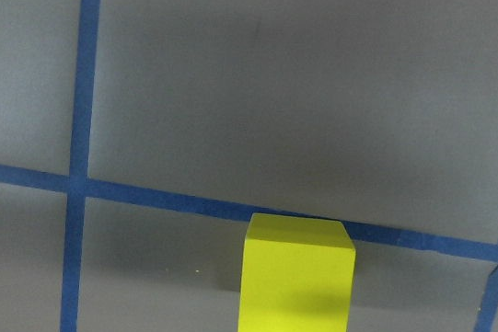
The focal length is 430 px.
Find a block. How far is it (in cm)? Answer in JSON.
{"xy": [296, 281], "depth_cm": 18.2}
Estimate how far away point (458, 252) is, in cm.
23.6
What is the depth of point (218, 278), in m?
0.242
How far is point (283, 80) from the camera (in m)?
0.221
